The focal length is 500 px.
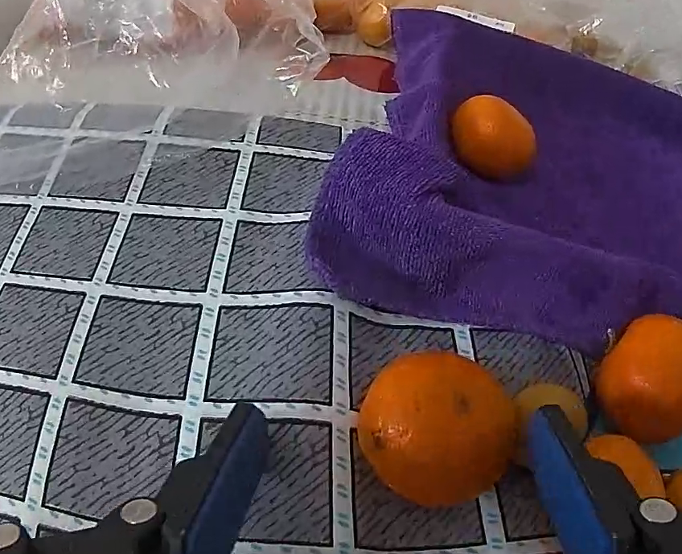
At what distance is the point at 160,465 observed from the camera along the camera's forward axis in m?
0.120

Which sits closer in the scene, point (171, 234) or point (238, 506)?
point (238, 506)

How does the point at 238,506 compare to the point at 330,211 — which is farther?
the point at 330,211

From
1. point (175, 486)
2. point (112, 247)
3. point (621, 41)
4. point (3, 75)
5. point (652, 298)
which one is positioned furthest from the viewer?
point (621, 41)

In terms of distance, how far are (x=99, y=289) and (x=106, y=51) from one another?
0.463ft

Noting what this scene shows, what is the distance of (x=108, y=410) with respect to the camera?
0.128 meters

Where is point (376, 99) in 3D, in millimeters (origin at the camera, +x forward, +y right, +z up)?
(269, 19, 101)

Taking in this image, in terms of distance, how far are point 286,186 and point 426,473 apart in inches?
5.03

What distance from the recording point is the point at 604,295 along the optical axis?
143 mm

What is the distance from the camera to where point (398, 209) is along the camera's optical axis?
5.74 inches

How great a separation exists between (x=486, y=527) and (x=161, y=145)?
190 mm

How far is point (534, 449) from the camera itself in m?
0.105

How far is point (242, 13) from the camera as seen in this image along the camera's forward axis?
233 millimetres

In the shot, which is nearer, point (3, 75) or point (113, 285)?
point (113, 285)

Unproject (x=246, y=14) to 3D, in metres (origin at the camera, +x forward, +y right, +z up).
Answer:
(0.232, -0.053, 0.138)

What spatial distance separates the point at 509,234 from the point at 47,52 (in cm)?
23.8

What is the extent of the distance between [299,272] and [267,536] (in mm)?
87

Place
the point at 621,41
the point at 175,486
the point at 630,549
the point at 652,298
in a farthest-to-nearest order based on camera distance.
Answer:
1. the point at 621,41
2. the point at 652,298
3. the point at 175,486
4. the point at 630,549

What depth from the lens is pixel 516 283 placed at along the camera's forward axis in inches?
5.86

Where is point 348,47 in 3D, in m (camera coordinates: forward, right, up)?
(0.323, 0.002, 0.162)

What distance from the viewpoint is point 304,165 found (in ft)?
0.674

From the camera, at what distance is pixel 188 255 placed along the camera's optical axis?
0.169 meters

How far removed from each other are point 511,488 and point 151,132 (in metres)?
0.199
